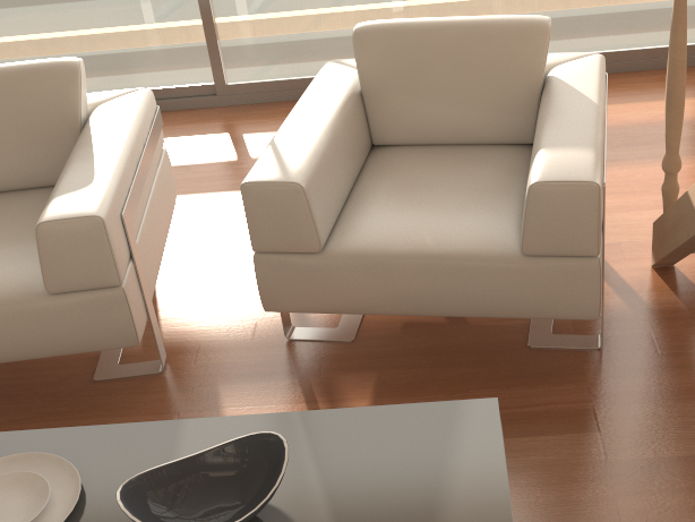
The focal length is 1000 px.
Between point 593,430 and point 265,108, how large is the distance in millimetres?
2545

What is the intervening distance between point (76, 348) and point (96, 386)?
241mm

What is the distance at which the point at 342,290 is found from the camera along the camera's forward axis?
102 inches

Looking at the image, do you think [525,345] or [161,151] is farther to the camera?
[161,151]

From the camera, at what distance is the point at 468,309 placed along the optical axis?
2.54 metres

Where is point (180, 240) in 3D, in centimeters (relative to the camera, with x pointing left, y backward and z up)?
(58, -351, 7)

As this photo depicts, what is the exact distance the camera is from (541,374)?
2625 mm

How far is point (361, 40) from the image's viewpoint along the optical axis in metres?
2.95

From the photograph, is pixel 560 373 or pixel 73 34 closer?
pixel 560 373

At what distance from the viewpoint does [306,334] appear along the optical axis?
291 cm

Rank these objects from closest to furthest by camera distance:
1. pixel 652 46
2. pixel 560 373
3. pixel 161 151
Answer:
1. pixel 560 373
2. pixel 161 151
3. pixel 652 46

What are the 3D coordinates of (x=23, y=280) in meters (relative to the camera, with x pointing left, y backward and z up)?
(0.82, -2.60, -0.05)

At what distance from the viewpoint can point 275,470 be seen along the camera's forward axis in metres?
1.88

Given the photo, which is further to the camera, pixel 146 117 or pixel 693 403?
pixel 146 117

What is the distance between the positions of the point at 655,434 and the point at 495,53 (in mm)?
1162

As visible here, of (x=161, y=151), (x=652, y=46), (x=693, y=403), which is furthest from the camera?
(x=652, y=46)

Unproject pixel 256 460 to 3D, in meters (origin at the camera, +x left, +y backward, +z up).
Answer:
(0.17, -1.93, -0.38)

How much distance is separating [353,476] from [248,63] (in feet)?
9.40

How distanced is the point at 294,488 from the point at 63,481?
18.6 inches

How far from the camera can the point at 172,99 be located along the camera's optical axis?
4587 mm

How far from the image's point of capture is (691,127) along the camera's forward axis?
382cm

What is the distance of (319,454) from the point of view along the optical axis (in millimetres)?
2011

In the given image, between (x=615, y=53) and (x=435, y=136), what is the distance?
1731 mm
